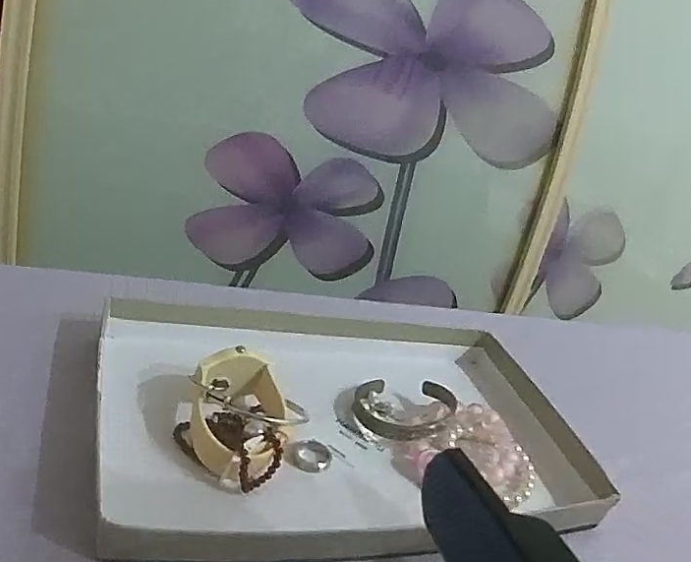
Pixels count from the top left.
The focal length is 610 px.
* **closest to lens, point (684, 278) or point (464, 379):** Point (464, 379)
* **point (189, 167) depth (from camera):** 0.758 m
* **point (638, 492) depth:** 0.383 m
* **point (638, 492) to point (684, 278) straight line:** 1.076 m
